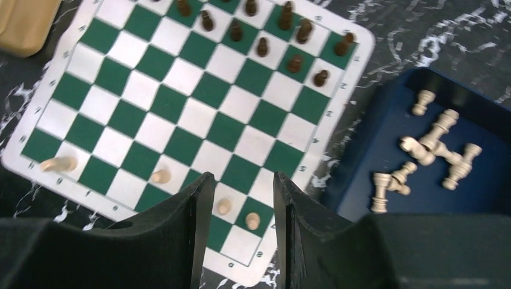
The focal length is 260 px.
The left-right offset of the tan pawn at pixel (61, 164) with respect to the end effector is 20.4 centimetres left.
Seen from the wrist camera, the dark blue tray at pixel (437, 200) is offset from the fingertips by 22.2 centimetres right.
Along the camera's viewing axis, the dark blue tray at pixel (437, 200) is 30.4 centimetres out.
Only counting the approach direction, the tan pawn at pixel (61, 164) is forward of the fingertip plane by 8.7 centimetres.
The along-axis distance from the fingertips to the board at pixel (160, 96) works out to 16.0 centimetres.
